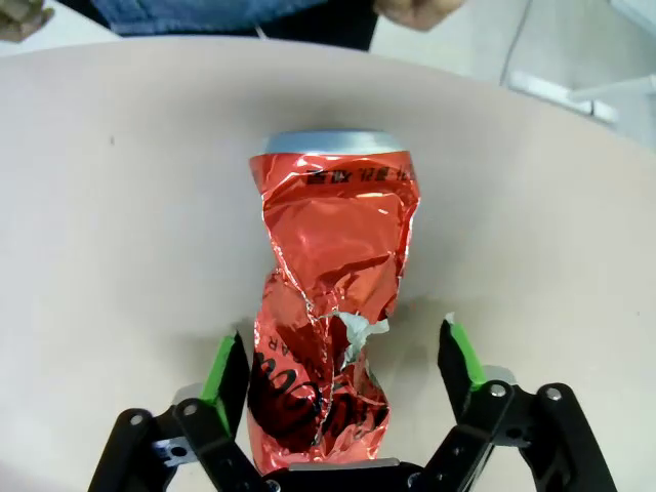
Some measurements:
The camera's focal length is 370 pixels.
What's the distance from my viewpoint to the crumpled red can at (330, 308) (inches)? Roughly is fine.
4

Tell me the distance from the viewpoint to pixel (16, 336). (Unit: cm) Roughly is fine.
14

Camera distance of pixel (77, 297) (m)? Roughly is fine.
0.14

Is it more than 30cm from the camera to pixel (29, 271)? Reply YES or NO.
NO.

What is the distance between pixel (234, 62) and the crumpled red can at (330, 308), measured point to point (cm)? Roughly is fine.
10

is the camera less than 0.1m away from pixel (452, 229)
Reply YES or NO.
NO.

